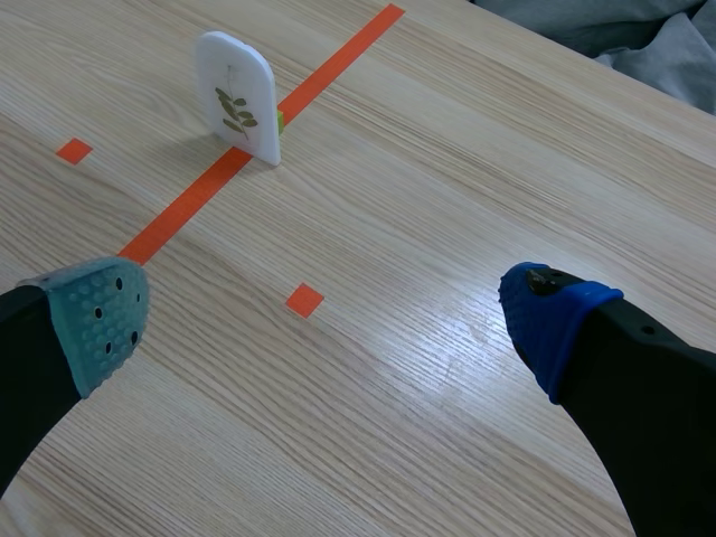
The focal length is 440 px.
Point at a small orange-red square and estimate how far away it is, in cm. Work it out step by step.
Pixel: (304, 301)
Endpoints: (296, 311), (312, 290)
Size in the image = √((312 − 296)² + (311 − 290)²) = 26 px
Actual size ≈ 1.9 cm
Distance from the camera = focal length × actual size / size in the image = 440 × 1.9 / 26 = 32.2 cm
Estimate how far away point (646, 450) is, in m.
0.072
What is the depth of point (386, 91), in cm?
41.1
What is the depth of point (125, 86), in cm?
37.1
